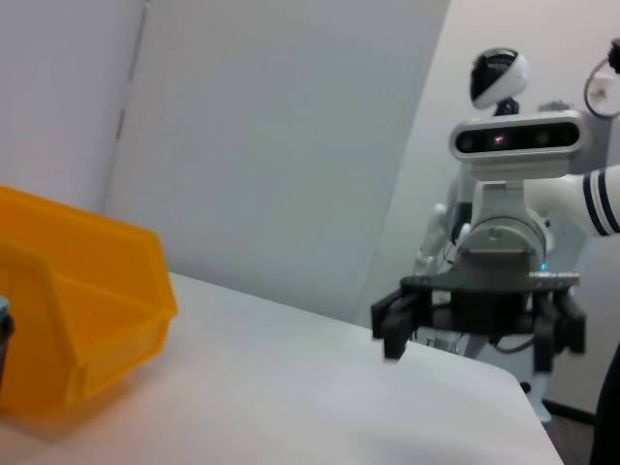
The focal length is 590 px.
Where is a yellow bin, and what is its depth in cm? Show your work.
Pixel: (78, 310)
Edge pixels: (88, 212), (88, 416)
Span in the image = 416 - 212 = 204 px
Actual span ≈ 16.9 cm
Distance from the camera = focal length * actual span / span in the image = 590 * 16.9 / 204 = 48.9 cm
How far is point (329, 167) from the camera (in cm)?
83.2
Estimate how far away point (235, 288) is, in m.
0.870
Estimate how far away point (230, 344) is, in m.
0.622
